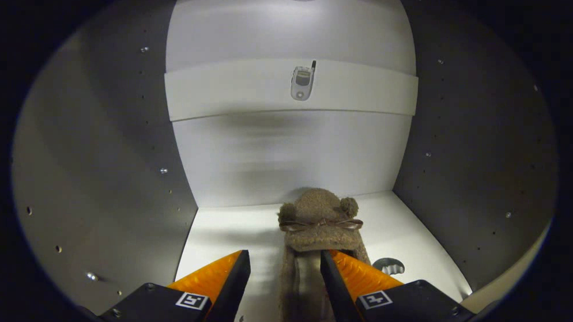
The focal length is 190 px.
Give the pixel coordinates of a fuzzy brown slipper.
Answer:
(316, 230)

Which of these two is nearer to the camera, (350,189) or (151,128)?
(151,128)

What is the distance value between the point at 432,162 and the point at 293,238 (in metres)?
0.214

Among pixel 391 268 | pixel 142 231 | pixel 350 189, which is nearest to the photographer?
pixel 142 231

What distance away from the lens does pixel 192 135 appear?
216mm

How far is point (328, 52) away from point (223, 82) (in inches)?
5.01

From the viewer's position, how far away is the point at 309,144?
23.9cm

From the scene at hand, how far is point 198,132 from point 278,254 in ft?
0.632

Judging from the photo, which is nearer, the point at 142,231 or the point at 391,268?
the point at 142,231

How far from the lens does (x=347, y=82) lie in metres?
0.203

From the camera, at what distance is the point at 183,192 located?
0.228 m

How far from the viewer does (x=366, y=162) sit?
0.262 metres

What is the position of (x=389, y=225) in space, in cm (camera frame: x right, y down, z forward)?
(14.0, 9.7, 21.3)

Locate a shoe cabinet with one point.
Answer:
(105, 150)

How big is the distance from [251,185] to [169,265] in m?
0.166

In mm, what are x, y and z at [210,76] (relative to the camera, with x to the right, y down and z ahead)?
(-86, -113, 185)

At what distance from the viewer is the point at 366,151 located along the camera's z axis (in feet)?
0.829

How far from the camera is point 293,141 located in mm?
235

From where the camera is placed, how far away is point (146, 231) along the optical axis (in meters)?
0.128

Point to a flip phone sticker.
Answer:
(302,82)
